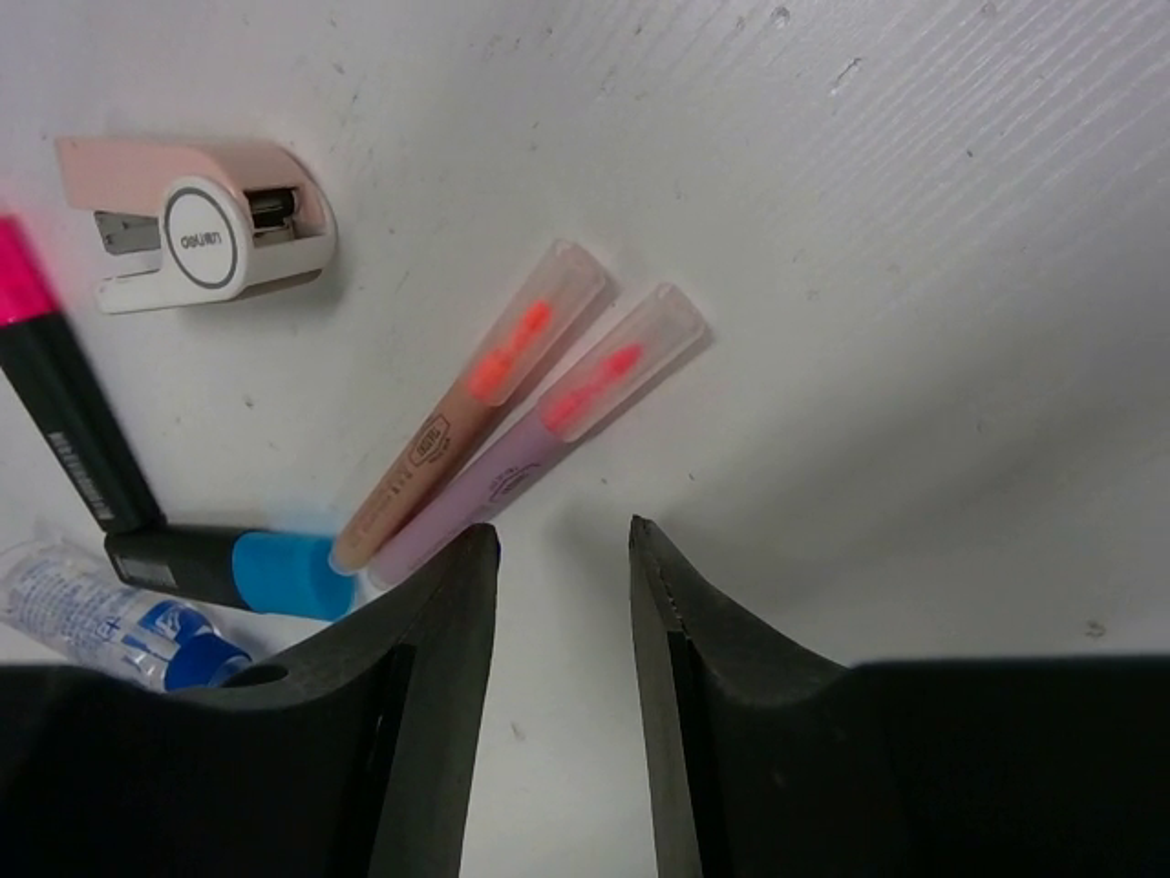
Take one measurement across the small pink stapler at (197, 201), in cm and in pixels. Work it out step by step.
True size ≈ 3.2 cm
Endpoints: (191, 143), (208, 300)
Size in the image = √((208 - 191)² + (300 - 143)²) = 158 px
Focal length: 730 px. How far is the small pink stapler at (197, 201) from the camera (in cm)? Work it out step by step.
Distance from the camera = focal length × true size / size in the image = 730 × 3.2 / 158 = 14.8 cm
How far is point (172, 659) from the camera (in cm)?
23.7
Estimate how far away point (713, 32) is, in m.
0.12
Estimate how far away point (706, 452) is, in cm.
15.1
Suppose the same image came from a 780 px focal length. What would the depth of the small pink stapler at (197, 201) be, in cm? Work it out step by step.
Distance from the camera = focal length × true size / size in the image = 780 × 3.2 / 158 = 15.8 cm
